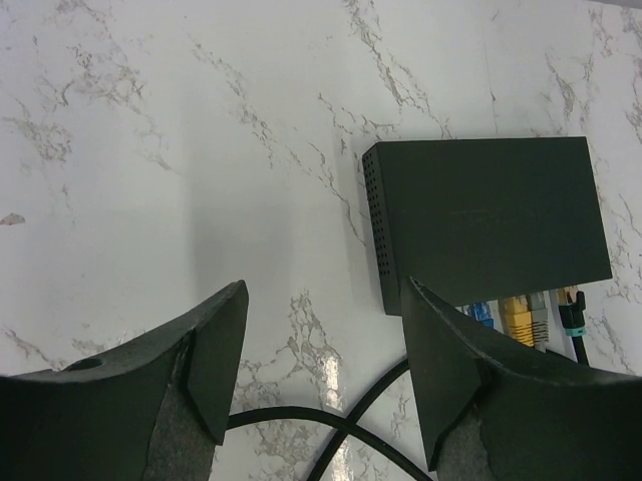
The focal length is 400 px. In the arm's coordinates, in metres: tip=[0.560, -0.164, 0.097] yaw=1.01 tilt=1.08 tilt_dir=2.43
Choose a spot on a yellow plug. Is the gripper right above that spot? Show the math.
Yellow plug: at (518, 316)
Going straight down, the gripper lands at: (285, 298)
Offset right in the picture ≈ 0.145 m
Offset up in the picture ≈ -0.011 m
Picture right, in the arm's axes = (cos(yaw), sin(yaw)) = (cos(1.01), sin(1.01)) = (0.532, 0.847)
Picture up, in the arm's axes = (-sin(yaw), cos(yaw)) = (-0.847, 0.532)
Move = offset right * picture right + offset up * picture up = 0.145 * (0.532, 0.847) + (-0.011) * (-0.847, 0.532) = (0.086, 0.117) m
Target = tip + move = (0.560, -0.164) + (0.086, 0.117) = (0.646, -0.047) m
Distance to move = sqrt(0.086^2 + 0.117^2) = 0.145 m
Lined up (within 0.02 m)? 0.145 >= 0.02, so no
